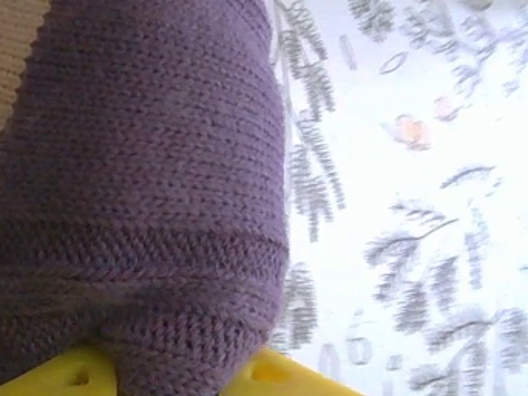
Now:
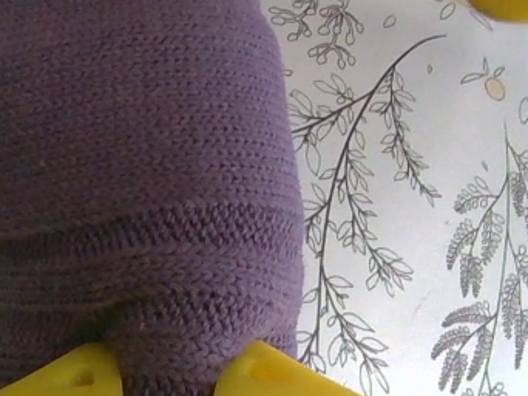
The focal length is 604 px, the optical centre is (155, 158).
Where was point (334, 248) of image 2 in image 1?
hidden
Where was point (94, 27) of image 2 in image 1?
moved
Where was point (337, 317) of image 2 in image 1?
hidden
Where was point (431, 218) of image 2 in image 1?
hidden
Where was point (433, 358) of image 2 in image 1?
hidden
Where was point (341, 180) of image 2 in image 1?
hidden
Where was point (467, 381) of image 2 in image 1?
hidden
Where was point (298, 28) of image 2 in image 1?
out of view
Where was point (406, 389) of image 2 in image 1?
hidden
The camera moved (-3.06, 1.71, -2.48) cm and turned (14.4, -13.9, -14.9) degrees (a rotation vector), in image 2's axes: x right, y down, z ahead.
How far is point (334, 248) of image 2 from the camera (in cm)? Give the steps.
Same point in image 1: hidden, so can't triangulate
Depth by eye: about 15.3 cm
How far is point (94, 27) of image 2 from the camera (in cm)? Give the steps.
Same point in image 1: it moved, so can't triangulate
Depth by eye: about 8.8 cm
